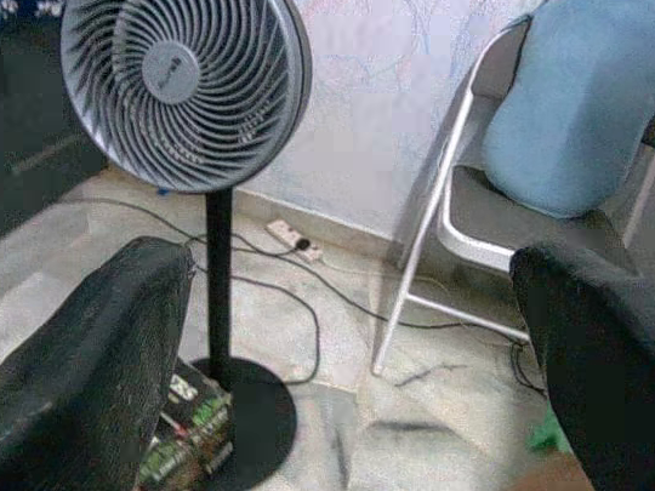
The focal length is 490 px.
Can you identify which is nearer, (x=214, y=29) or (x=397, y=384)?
(x=214, y=29)

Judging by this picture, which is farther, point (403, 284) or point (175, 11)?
point (403, 284)

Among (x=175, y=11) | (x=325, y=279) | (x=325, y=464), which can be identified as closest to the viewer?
(x=175, y=11)

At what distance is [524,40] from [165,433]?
0.96 m

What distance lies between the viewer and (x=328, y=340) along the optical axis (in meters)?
1.09

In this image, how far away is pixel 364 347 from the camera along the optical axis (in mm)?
1097

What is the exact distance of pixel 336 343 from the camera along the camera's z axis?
1090mm

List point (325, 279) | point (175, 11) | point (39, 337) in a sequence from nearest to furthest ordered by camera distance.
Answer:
point (39, 337), point (175, 11), point (325, 279)

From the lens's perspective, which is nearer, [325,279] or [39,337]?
[39,337]

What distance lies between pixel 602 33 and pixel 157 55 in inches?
32.70

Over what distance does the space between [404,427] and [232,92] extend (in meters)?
0.73

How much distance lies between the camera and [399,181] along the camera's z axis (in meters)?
1.26

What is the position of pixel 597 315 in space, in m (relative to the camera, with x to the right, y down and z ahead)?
(0.040, 0.010, 0.075)

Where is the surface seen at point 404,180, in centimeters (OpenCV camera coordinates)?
(19.4, -16.6, 125.2)

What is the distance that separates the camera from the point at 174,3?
1.510 ft

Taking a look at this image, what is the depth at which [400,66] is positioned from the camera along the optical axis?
1.11 meters

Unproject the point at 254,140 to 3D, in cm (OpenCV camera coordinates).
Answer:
(-7.4, -10.6, 48.9)

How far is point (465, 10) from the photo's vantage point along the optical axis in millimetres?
1021

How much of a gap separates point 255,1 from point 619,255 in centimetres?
78.1

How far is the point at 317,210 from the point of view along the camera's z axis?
136.9 centimetres

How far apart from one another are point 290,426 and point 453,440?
31.3 cm

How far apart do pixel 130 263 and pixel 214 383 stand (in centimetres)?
75.2

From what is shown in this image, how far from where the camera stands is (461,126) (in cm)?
100.2
